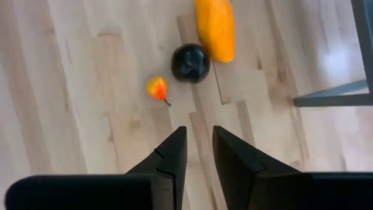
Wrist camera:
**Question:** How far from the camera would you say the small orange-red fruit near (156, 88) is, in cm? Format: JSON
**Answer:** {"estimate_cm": 26.9}

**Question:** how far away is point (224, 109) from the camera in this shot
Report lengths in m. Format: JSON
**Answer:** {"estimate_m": 0.313}

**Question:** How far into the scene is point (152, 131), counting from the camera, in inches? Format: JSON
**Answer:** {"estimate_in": 11.5}

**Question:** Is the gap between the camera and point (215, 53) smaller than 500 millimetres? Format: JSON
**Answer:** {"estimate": true}

